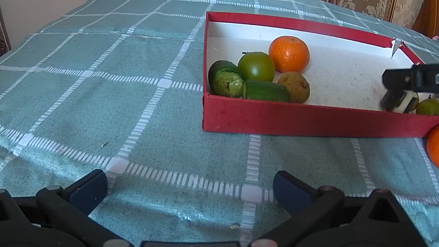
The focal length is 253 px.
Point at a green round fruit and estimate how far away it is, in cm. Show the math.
Pixel: (256, 66)
Endpoints: (237, 64), (274, 68)
Size in pixels = sqrt((274 - 237)^2 + (68 - 64)^2) = 37 px
True size: about 3.3 cm
Distance = focal length * true size / size in pixels = 253 * 3.3 / 37 = 22.6 cm
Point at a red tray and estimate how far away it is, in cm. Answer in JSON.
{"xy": [316, 119], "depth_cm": 16.8}
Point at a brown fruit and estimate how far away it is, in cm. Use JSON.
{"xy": [294, 87], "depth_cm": 19.6}
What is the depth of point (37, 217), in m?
0.081
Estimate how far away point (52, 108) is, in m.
0.209
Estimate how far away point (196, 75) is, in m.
0.254
